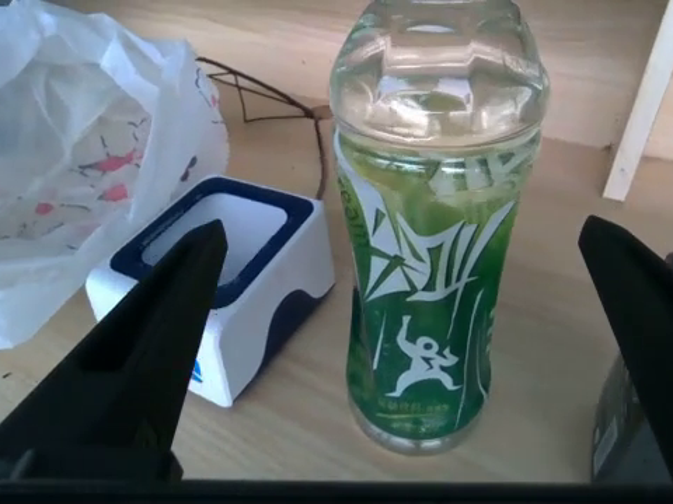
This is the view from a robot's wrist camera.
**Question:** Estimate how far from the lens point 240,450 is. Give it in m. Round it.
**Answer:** about 0.26 m

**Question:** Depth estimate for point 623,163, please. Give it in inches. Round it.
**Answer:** about 14 in

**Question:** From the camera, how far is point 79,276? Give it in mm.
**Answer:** about 285 mm

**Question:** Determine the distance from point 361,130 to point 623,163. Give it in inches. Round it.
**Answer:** about 13 in

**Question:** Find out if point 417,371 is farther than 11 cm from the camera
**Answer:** yes

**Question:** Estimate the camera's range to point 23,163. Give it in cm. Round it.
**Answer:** about 44 cm

